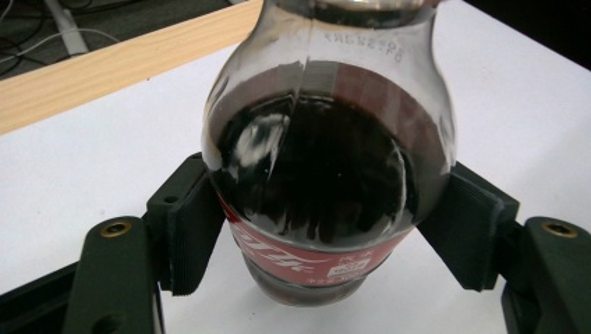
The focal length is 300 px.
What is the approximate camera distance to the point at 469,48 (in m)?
0.34

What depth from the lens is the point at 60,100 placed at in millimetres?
273

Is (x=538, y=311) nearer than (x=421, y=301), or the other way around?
(x=538, y=311)

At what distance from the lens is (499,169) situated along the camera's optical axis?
0.816 ft

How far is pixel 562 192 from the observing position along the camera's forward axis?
0.24 m

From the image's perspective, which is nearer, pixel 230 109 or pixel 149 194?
pixel 230 109

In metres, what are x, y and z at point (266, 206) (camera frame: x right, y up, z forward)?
(-0.006, -0.010, 0.072)

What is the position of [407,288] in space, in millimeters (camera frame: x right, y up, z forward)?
(72, -77, 189)

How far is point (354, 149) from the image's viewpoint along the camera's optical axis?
0.07 m

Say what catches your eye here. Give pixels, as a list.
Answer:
- clear cola bottle (328,160)

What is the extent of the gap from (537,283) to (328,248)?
0.04m

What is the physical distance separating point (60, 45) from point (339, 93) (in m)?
1.52

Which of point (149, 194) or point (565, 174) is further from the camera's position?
point (565, 174)

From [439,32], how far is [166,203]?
385mm

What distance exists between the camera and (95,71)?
299 mm

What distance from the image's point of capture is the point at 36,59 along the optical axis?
1129mm

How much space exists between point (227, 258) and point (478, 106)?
0.27 metres

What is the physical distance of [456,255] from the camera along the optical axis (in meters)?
0.09
